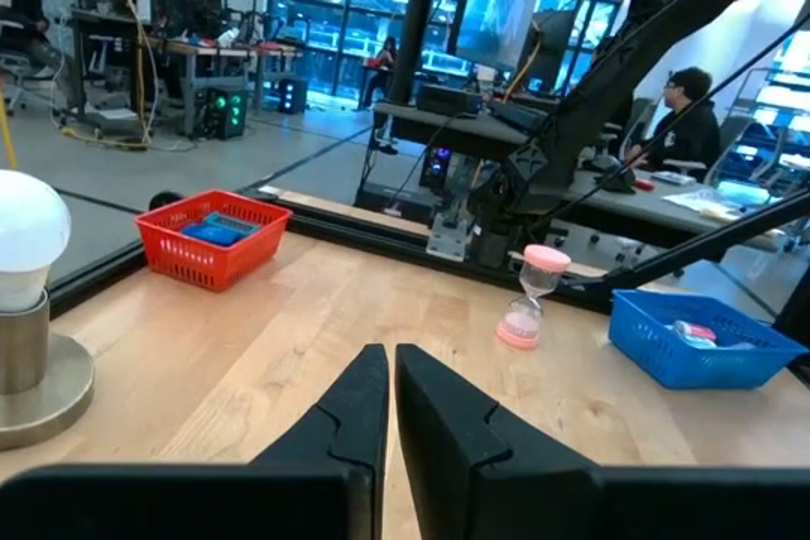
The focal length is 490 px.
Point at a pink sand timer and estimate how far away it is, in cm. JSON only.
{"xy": [546, 261], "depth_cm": 46.4}
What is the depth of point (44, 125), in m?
3.95
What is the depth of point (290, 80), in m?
5.07
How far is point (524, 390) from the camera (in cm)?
43.1
